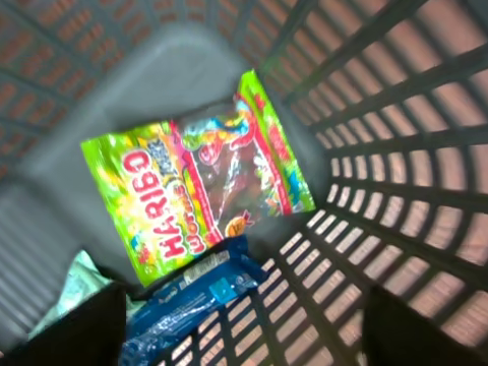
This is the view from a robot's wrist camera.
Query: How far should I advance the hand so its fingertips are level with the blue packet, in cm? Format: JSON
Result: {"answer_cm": 15.3}
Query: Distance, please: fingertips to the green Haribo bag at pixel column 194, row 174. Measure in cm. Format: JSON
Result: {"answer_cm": 22.4}
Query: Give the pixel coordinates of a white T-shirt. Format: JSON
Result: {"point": null}
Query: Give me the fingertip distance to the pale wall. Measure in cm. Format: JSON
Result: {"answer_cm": null}
